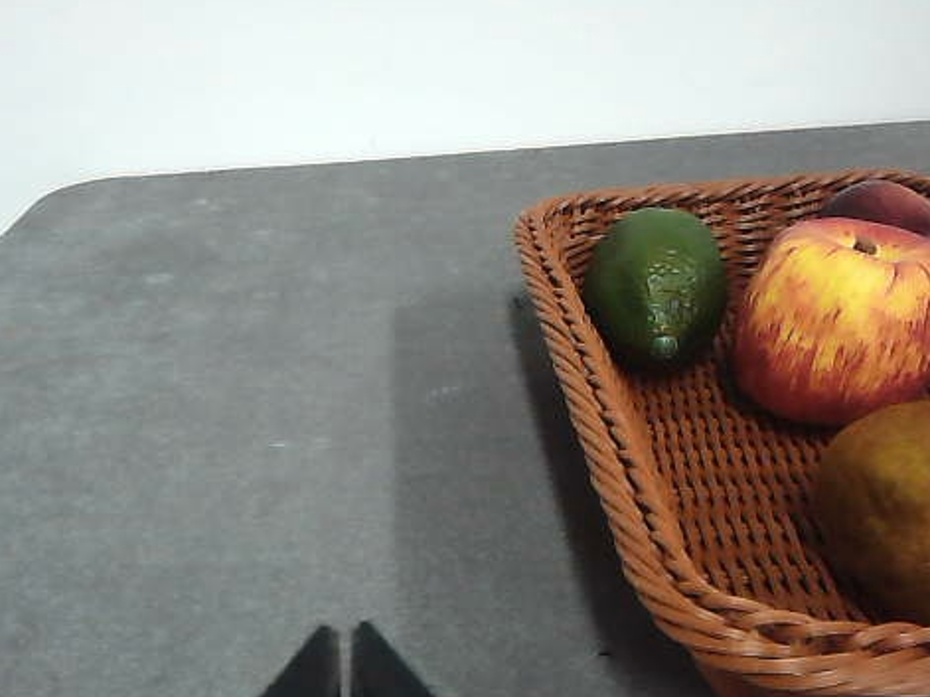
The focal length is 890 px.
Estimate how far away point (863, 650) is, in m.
0.191
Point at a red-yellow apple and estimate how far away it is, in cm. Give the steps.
Location: (848, 316)
Edge pixels: (826, 422), (866, 221)
Size in the image = sqrt((866 - 826)^2 + (422 - 221)^2) = 205 px
Physical size ≈ 7.4 cm
Depth = focal length * physical size / size in the image = 890 * 7.4 / 205 = 32.1 cm
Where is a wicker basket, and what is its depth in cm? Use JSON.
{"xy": [697, 474], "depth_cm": 31.8}
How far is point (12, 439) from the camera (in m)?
0.397
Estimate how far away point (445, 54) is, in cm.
66.7
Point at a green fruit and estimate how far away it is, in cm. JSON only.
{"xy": [654, 291], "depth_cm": 34.7}
